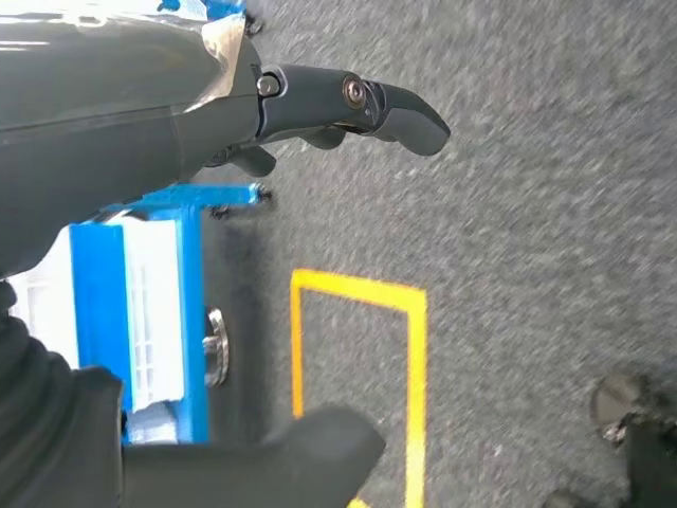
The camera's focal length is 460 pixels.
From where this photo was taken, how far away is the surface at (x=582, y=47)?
Around 50.7 cm.
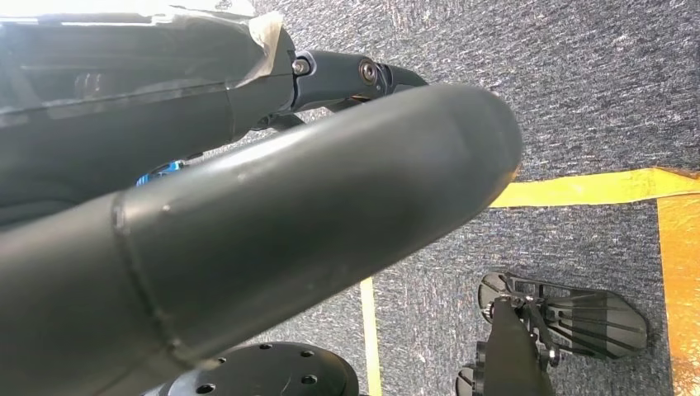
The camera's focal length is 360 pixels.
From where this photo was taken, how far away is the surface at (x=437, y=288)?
Around 66.5 cm.
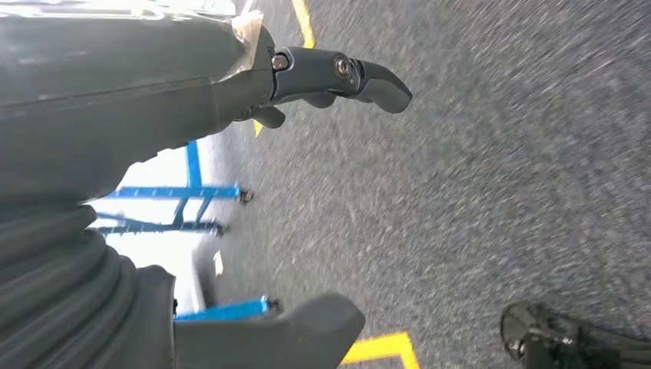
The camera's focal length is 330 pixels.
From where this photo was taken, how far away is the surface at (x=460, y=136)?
Around 58.0 cm.
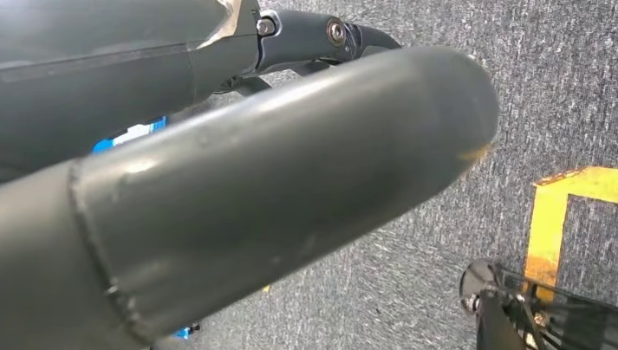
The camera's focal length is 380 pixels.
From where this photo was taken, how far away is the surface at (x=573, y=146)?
Around 46.7 cm.
